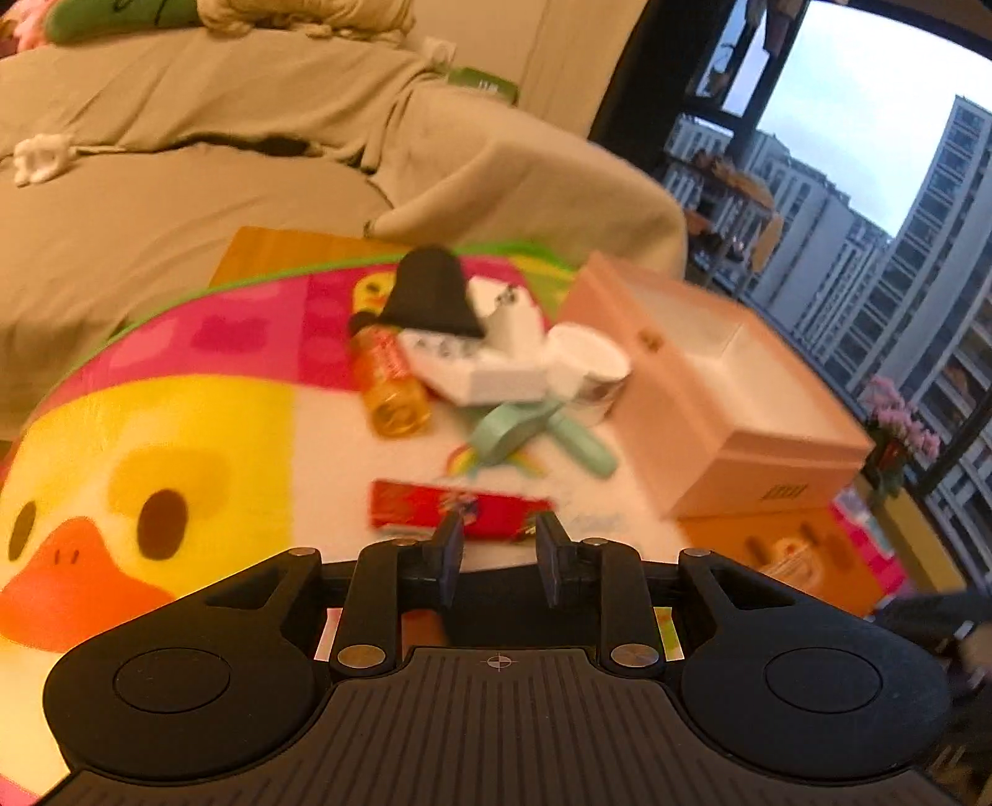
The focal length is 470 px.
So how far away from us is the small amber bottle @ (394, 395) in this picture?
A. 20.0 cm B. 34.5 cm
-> A
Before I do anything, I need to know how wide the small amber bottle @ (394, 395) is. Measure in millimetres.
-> 27 mm
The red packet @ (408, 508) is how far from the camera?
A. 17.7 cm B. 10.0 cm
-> A
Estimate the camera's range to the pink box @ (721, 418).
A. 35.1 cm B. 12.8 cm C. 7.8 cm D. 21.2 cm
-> D
